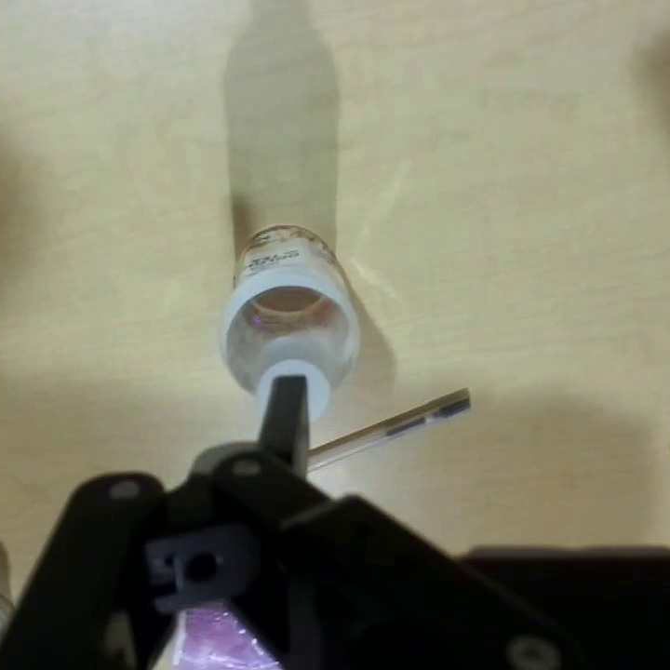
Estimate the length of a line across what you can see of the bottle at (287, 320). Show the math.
Real span: about 6.6 cm
Edge pixels: (225, 309), (360, 333)
Apparent span = sqrt((360 - 225)^2 + (333 - 309)^2) = 137 px
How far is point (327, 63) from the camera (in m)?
0.427
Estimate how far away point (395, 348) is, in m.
0.496
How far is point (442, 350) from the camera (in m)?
0.502
